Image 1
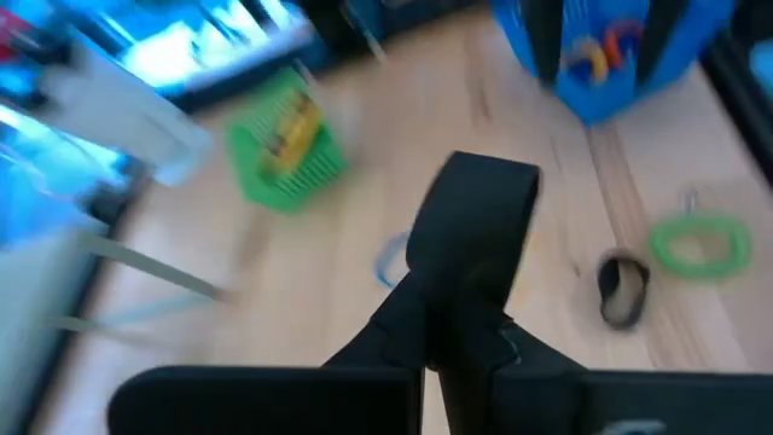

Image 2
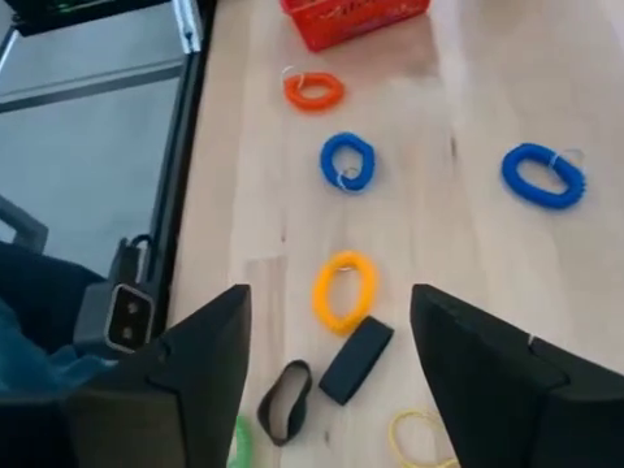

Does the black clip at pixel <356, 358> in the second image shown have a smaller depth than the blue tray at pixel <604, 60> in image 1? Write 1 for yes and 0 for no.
1

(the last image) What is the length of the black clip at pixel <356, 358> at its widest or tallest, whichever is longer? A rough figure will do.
57 mm

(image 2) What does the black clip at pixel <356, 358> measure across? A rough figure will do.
22 mm

